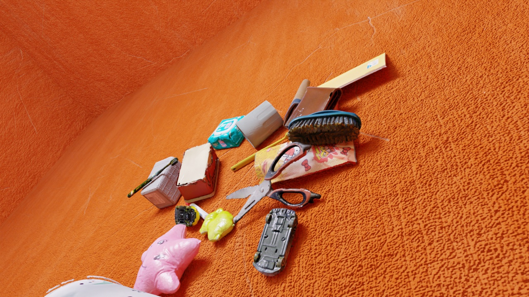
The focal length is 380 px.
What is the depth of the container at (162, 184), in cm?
107.6
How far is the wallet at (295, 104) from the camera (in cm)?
97.7
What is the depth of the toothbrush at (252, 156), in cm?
95.0
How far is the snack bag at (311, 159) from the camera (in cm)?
78.0
